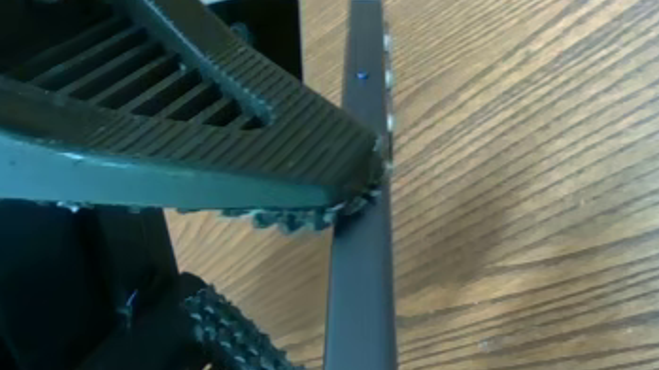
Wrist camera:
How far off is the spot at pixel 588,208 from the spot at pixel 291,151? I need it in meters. 0.194
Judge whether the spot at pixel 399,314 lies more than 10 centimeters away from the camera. yes
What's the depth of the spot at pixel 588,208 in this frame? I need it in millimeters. 243
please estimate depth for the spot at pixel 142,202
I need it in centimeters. 8.1
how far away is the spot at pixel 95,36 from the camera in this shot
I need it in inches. 4.1
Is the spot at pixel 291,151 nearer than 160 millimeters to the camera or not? yes
